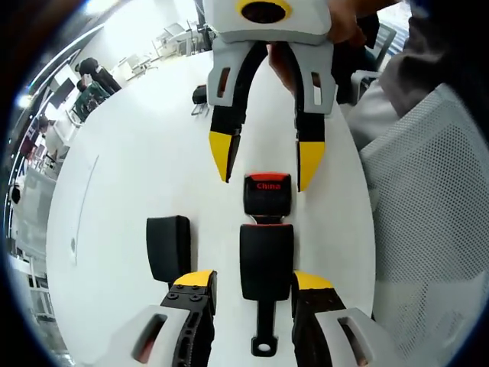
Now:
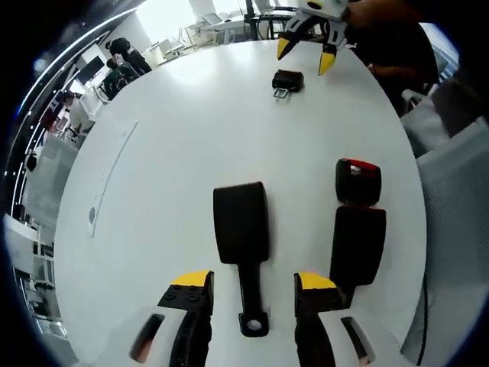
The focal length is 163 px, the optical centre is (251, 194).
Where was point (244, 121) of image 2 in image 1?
[174, 153]
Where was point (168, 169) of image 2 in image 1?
[122, 203]
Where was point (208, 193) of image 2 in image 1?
hidden
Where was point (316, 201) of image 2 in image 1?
[231, 224]
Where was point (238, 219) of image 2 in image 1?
[162, 247]
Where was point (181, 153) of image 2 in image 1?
[130, 188]
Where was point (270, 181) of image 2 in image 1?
[192, 209]
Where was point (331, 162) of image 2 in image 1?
hidden
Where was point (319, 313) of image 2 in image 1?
on the gripper
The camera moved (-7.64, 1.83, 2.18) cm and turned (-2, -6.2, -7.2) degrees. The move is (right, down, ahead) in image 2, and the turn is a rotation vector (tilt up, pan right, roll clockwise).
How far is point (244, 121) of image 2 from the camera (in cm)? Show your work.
In image 1: (174, 153)
Lens distortion: too large to triangulate
Depth by eye ≈ 22.1 cm
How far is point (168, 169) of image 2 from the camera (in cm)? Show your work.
In image 1: (122, 203)
Lens distortion: too large to triangulate
Depth by eye ≈ 21.7 cm
